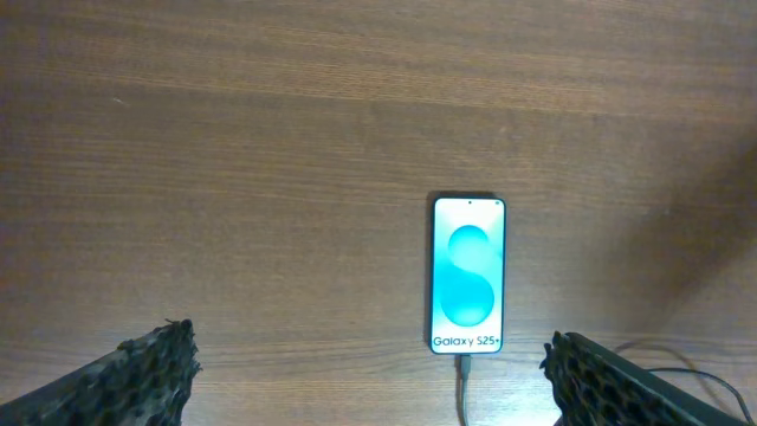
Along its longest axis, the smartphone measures 6 in.
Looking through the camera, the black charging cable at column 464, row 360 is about 16 in away.
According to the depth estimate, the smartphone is 15 in from the camera.
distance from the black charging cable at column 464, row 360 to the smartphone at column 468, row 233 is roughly 5 in
